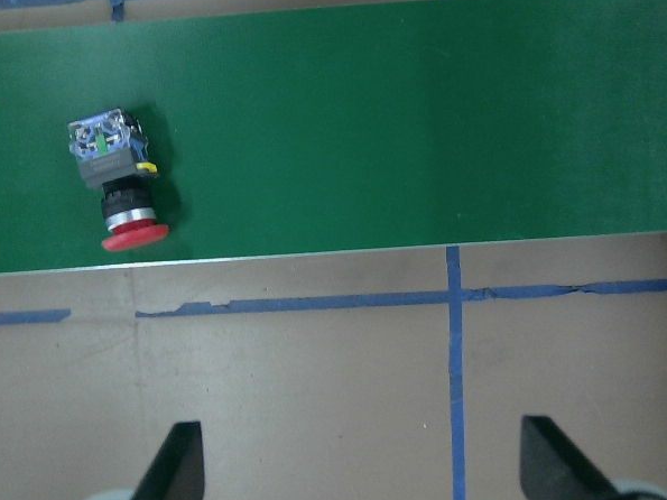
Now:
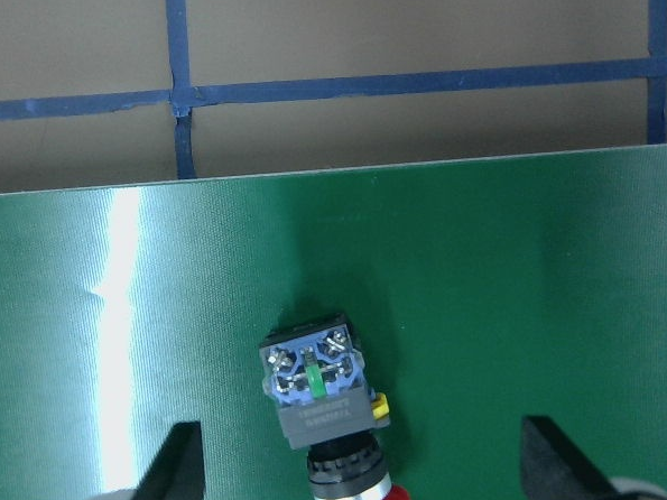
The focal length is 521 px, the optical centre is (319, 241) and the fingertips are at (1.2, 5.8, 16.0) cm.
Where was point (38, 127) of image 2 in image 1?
[19, 14]
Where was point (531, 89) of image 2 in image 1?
out of view
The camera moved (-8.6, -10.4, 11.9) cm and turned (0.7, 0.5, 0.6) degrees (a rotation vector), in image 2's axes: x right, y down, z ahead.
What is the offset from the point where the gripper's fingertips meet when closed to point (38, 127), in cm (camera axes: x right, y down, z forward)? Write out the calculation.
Match in image 1: (19, 14)
Lens distortion: small
With the camera's turn undone = (19, 14) rotated by (-0.7, -0.5, -0.6) degrees = (12, 24)
Shift in y = 24 - 127 = -103 px
Pixels from centre = 24 - 241 = -217 px
Depth = (focal length × move down - pixels from centre × move ahead) / shift = (521 × (-10.4) - (-217) × 11.9) / (-103) = (-5418.4 - (-2582.3)) / (-103) = -2836.1 / (-103) = 27.5 cm
Right of the camera = (x - centre x) × depth / focal length = (38 - 319) × 27.5 / 521 = -14.8 cm
Down from the camera = (y - centre y) × depth / focal length = (127 - 241) × 27.5 / 521 = -6.0 cm
From the fingertips = (right, down, depth) - fingertips = (-14.8, -6.0, 27.5) - (1.2, 5.8, 16.0) = (-16.0, -11.8, 11.5) cm
Would the fingertips close on that exact spot? no
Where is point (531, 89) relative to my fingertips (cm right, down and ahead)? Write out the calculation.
Match in image 1: out of view, so can't triangulate
Depth ≈ 26.7 cm
Right of the camera = (x - centre x) × depth / focal length = (531 - 319) × 26.7 / 521 = 10.9 cm
Down from the camera = (y - centre y) × depth / focal length = (89 - 241) × 26.7 / 521 = -7.8 cm
From the fingertips = (right, down, depth) - fingertips = (10.9, -7.8, 26.7) - (1.2, 5.8, 16.0) = (9.7, -13.6, 10.7) cm
Would the fingertips close on that exact spot? no
